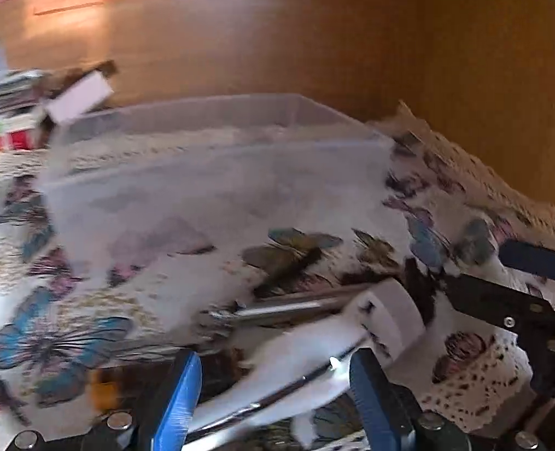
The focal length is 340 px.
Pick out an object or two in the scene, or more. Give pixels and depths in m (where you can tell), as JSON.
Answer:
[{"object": "clear plastic box", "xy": [216, 159]}, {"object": "butterfly cloth", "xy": [68, 332], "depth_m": 0.161}]

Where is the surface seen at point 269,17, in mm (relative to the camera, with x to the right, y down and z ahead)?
(-11, -298, 411)

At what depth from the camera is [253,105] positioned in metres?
0.36

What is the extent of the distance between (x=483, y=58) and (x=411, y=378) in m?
0.41

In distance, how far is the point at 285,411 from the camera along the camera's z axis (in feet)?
0.40

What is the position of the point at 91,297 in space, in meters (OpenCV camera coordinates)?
(-0.117, 0.042, 0.184)

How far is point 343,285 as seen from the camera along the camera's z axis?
0.22 m

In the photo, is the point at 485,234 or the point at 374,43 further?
the point at 374,43

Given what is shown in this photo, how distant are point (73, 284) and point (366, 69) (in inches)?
20.74

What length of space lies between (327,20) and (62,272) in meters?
0.48

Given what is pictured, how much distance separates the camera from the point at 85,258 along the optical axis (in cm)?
19.4

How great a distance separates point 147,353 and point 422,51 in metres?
0.52

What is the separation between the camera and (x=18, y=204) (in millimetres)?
252

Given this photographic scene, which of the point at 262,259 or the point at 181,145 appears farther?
the point at 181,145

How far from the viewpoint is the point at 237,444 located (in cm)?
12.2

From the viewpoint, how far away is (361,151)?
0.816ft

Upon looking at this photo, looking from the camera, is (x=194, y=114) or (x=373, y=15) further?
(x=373, y=15)

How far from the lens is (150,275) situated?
0.675ft
